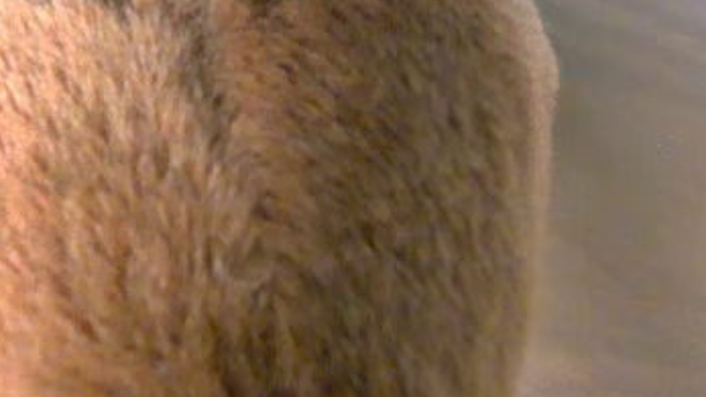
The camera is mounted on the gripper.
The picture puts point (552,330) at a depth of 35.0 centimeters.
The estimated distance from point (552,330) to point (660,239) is 7.4 centimeters.
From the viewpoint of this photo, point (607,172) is 35.8 centimeters away.
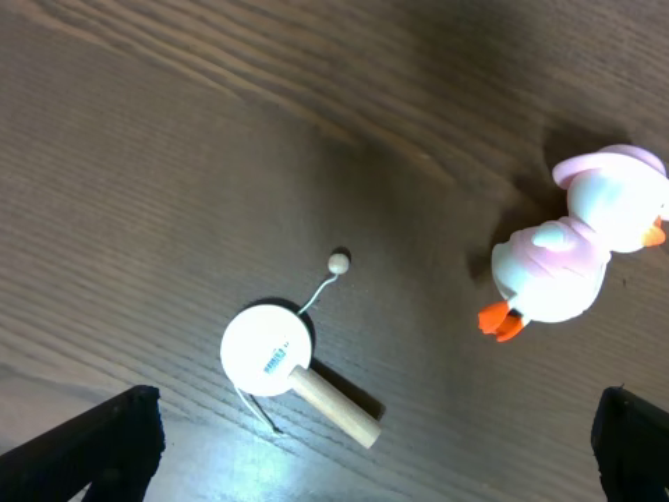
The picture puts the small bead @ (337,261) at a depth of 25.8 centimeters.
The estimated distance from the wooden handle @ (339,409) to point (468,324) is 8.9 centimeters.
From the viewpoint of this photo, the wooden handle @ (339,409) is 24.8 centimeters away.
